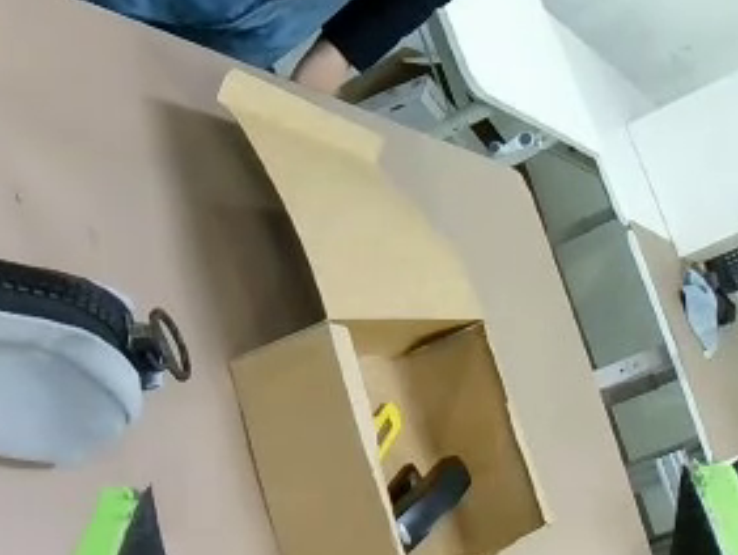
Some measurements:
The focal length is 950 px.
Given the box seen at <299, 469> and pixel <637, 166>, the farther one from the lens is pixel <637, 166>.
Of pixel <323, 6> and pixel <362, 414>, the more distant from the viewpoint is pixel <323, 6>.
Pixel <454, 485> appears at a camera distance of 714 mm.
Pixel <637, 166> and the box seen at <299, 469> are 1966 mm apart.
